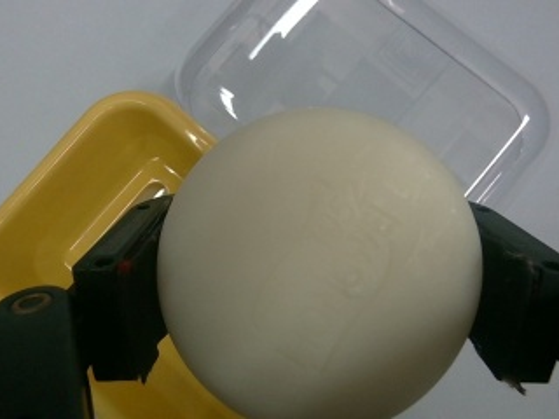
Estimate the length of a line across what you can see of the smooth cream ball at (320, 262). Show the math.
True span ~ 6.3 cm
Opposite edges: (159, 265), (481, 260)
Apparent span = sqrt((481 - 159)**2 + (265 - 260)**2) = 322 px
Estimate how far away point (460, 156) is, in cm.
16.0
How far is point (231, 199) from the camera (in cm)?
7.1
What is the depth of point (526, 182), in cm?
15.8
